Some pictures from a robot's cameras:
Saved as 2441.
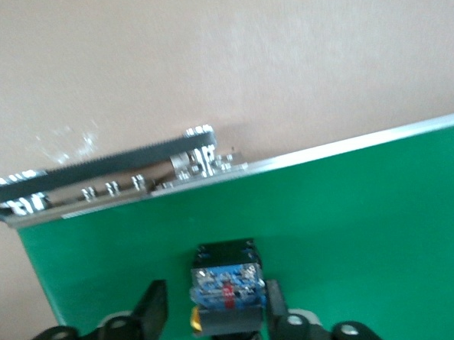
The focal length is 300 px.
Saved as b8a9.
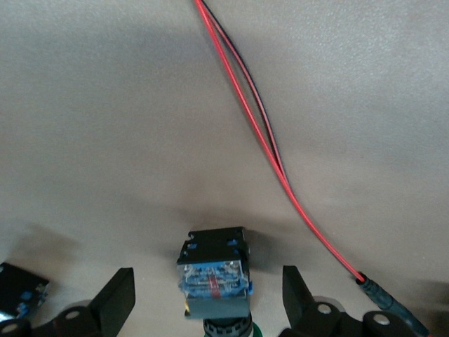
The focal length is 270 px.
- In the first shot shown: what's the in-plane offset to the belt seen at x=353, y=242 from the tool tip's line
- right: 3 in and up: 1 in
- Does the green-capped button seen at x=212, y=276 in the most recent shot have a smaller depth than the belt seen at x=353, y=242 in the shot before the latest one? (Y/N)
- Y
